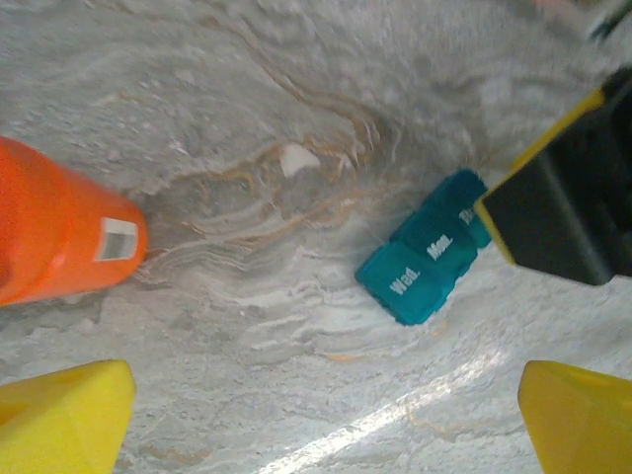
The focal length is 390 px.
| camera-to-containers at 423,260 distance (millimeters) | 198 |
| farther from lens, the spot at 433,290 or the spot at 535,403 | spot at 433,290 |
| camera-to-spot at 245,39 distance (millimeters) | 218 |
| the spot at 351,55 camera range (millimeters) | 227 |
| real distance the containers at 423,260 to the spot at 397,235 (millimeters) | 19 |
